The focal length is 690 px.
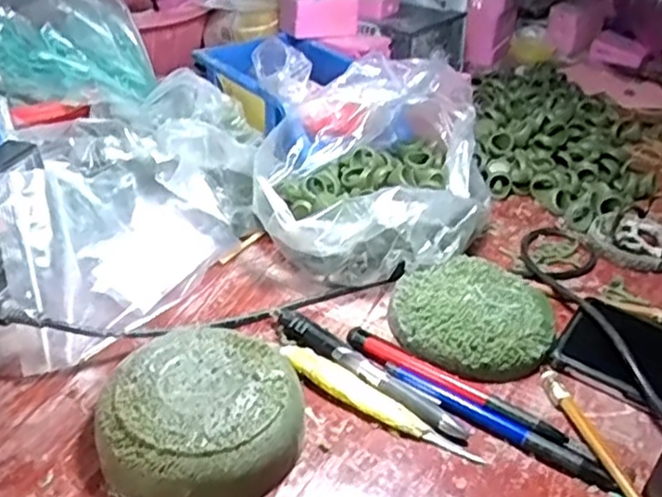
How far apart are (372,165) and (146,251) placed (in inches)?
7.74

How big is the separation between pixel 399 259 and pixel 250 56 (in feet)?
0.801

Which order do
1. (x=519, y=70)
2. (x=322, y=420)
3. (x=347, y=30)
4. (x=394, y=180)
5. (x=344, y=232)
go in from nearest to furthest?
(x=322, y=420) < (x=344, y=232) < (x=394, y=180) < (x=347, y=30) < (x=519, y=70)

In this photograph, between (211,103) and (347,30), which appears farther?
(347,30)

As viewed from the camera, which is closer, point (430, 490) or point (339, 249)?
point (430, 490)

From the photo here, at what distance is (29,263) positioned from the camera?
41.1 cm

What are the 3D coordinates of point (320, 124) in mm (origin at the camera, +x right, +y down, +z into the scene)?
(-9, -102, 570)

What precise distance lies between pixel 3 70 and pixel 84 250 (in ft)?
0.511

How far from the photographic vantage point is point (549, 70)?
0.851 metres

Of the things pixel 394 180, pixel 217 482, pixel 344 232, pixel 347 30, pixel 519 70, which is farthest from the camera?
pixel 519 70

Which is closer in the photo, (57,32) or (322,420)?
(322,420)

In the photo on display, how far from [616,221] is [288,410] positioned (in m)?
0.350

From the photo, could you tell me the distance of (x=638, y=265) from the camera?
53.9 centimetres

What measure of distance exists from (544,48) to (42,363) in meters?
0.861

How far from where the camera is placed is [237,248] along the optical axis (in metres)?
0.519

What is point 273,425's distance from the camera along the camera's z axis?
0.349 metres

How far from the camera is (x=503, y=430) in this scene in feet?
1.278

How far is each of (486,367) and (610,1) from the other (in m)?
0.868

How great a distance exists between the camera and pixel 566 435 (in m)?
0.392

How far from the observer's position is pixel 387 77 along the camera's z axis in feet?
1.819

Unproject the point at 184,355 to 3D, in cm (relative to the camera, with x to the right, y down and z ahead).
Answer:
(-8.0, 5.8, 37.7)

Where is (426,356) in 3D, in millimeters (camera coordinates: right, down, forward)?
(60, 67, 432)

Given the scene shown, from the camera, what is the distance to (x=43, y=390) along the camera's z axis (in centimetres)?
40.1
